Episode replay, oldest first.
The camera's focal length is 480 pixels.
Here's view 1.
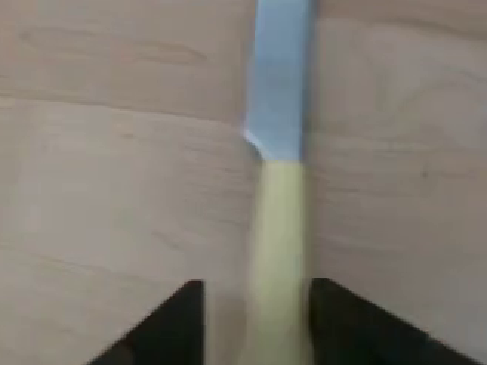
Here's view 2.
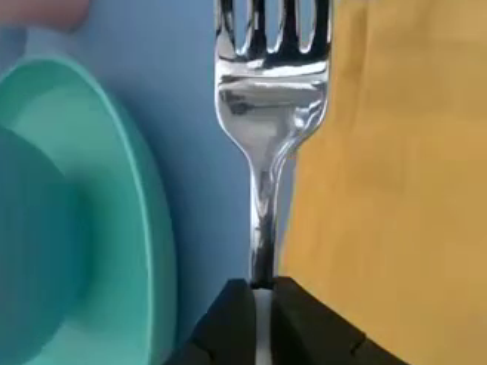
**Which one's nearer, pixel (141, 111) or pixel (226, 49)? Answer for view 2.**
That would be pixel (226, 49).

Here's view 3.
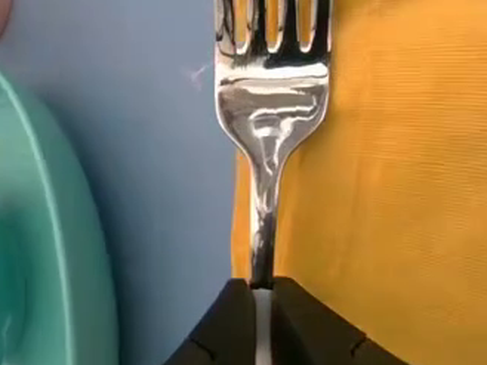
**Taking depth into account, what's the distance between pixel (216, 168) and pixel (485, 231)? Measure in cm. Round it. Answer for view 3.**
8 cm

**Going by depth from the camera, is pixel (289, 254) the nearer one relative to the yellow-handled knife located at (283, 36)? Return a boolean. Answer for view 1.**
True

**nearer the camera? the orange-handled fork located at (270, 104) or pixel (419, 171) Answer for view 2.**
I'd say the orange-handled fork located at (270, 104).

